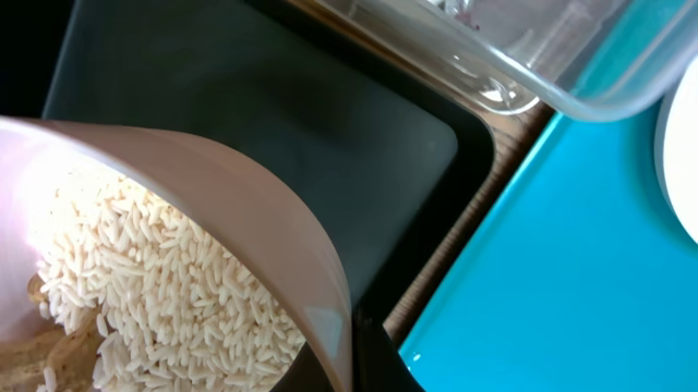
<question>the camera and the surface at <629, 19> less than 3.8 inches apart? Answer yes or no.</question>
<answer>No</answer>
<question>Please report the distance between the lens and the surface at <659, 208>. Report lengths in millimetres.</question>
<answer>The camera is 219 millimetres from the surface at <659, 208>.</answer>
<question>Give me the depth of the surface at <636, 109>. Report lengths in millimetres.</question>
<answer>Somewhere near 115 millimetres.</answer>
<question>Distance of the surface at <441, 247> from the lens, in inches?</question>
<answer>It's roughly 9.3 inches from the lens.</answer>
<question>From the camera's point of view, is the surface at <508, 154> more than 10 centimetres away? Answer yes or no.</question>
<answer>Yes</answer>
